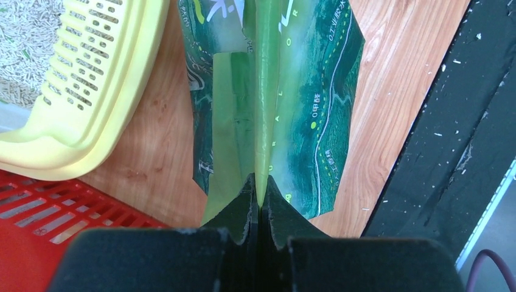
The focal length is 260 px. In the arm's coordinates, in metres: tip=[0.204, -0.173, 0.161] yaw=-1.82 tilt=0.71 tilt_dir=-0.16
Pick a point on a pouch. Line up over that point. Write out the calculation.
Pouch: pixel (305, 91)
Spot straight below the gripper: (270, 140)
Gap right in the picture ≈ 0.025 m
Gap up in the picture ≈ 0.050 m
Picture right, in the arm's axes = (cos(yaw), sin(yaw)) = (cos(-1.82), sin(-1.82)) = (-0.247, -0.969)
Picture up, in the arm's axes = (-sin(yaw), cos(yaw)) = (0.969, -0.247)
Move = gap right × picture right + gap up × picture up = 0.025 × (-0.247, -0.969) + 0.050 × (0.969, -0.247) = (0.042, -0.037) m
New position = tip + move = (0.204, -0.173) + (0.042, -0.037) = (0.246, -0.210) m
Length of the move = √(0.042² + (-0.037)²) = 0.056 m
Lined up to begin with (within 0.02 m)? 0.056 ≥ 0.02, so no
